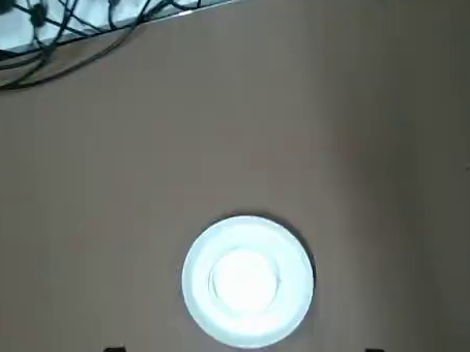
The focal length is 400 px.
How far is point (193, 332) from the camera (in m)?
0.595
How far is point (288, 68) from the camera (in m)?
0.564
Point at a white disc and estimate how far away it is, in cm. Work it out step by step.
Position in the image: (247, 273)
Endpoints: (182, 282), (314, 282)
Size in pixels = 314 − 182 = 132 px
True size ≈ 18.9 cm
Distance = focal length × true size / size in pixels = 400 × 18.9 / 132 = 57.3 cm
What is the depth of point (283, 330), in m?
0.569
